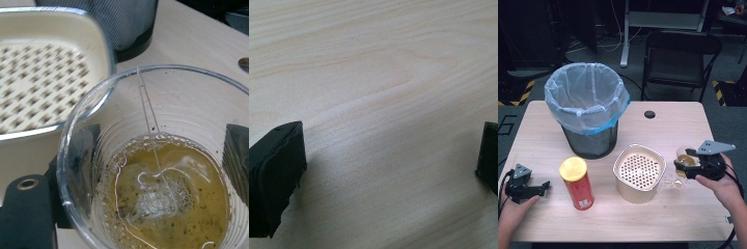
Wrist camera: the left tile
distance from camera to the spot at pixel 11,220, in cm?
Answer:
5.6 centimeters
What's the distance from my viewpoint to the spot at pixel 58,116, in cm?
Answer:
16.3 centimeters
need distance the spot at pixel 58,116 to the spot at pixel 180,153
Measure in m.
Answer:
0.087 meters
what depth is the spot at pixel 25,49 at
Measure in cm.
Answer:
21.0 centimeters
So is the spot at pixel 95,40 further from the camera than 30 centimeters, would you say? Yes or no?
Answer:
no
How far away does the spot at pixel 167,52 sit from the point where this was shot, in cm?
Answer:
38.8 centimeters
